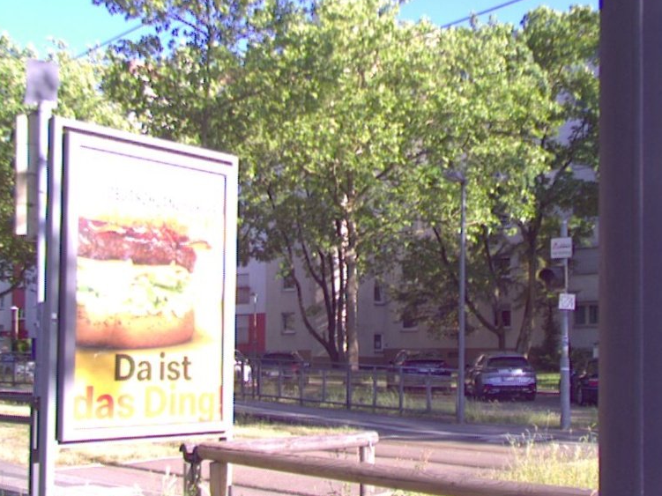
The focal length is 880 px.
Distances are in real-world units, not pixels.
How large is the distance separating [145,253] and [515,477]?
480cm

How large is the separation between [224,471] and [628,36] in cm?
847

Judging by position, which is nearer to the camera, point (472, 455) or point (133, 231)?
point (133, 231)

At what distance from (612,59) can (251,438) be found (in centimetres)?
350

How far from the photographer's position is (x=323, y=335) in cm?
5114

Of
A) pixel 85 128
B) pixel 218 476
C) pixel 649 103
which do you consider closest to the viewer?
pixel 649 103

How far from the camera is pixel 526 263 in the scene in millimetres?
42773

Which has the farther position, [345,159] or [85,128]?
[345,159]

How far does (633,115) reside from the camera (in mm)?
2026

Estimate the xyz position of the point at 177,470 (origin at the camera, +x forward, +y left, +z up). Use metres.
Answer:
(9.98, 1.77, -2.50)

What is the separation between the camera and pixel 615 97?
2132 millimetres

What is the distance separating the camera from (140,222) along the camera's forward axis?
5808 mm

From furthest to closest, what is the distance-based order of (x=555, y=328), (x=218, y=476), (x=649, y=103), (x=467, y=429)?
(x=555, y=328), (x=467, y=429), (x=218, y=476), (x=649, y=103)

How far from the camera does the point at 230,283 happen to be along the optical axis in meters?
6.26

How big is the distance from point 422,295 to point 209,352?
128 feet

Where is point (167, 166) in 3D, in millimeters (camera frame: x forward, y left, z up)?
(6009, 1094, 523)

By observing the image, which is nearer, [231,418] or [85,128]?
[85,128]

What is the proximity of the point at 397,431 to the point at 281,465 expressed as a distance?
4881mm

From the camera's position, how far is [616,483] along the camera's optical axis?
27.4 feet

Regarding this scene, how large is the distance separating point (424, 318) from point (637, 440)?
38858mm

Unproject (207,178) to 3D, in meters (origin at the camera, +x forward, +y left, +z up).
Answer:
(6.22, 0.86, 0.46)

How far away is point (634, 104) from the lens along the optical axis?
207cm

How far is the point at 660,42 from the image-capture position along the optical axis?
1.99m
